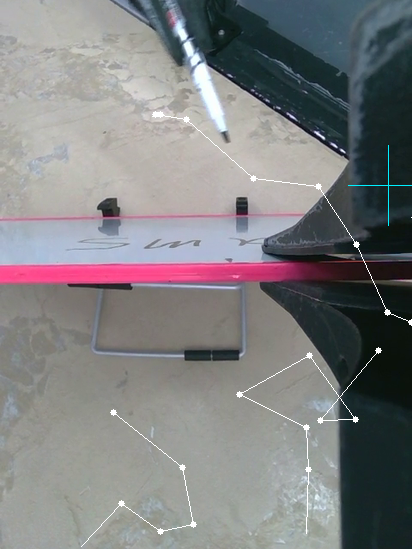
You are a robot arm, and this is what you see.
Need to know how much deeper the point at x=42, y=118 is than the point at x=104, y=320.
roughly 104 mm
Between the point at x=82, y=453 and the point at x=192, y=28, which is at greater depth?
the point at x=82, y=453
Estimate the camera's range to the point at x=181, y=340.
roughly 378 mm
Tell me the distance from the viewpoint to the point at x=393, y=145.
roughly 31 mm
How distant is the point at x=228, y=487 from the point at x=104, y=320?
roughly 194 mm
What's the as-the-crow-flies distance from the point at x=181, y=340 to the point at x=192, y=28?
roughly 277 mm
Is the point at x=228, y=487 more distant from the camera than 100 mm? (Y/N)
Y
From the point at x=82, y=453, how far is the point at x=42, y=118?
roughly 420 mm
